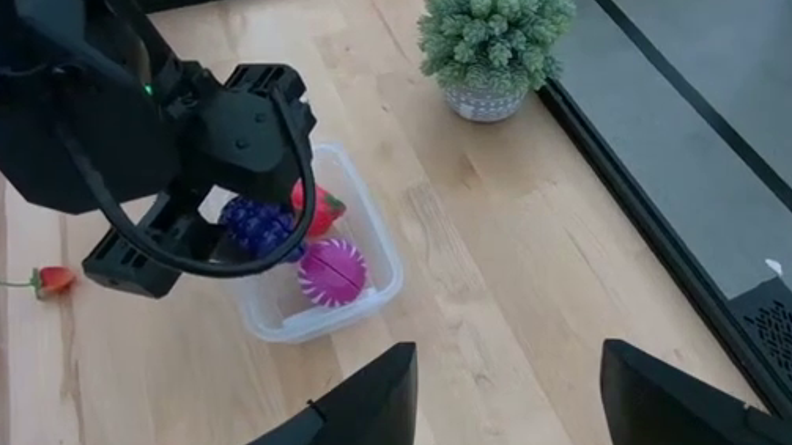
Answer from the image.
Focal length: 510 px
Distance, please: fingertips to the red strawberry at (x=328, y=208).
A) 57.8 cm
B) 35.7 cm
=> B)
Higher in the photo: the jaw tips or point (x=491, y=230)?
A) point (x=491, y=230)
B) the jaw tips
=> A)
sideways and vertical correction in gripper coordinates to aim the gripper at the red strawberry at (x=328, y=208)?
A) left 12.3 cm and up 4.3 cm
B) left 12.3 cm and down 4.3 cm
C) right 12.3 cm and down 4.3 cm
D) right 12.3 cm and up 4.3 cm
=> B)
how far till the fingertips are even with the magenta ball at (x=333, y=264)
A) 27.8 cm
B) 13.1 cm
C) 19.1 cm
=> A)
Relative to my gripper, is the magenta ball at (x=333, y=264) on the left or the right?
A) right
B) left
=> B)
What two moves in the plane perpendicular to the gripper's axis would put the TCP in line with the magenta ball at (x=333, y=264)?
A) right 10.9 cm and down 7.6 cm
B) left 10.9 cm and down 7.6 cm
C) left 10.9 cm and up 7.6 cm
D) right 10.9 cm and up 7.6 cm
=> B)
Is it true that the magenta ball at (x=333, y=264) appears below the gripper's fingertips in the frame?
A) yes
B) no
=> B)
